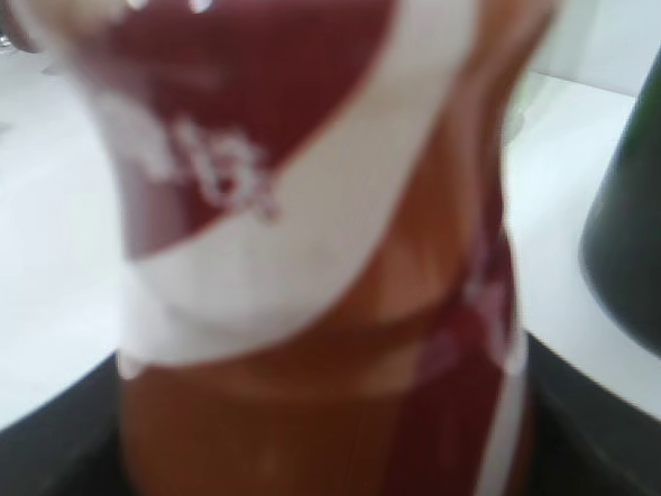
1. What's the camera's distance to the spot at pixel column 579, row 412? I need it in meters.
0.076
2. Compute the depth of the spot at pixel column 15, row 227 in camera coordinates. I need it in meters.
0.310
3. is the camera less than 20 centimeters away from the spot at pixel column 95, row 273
nope
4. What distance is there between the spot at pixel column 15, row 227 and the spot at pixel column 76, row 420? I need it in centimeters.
27.4
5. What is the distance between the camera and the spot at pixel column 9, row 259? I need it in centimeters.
29.2
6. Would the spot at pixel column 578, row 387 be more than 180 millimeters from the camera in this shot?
nope
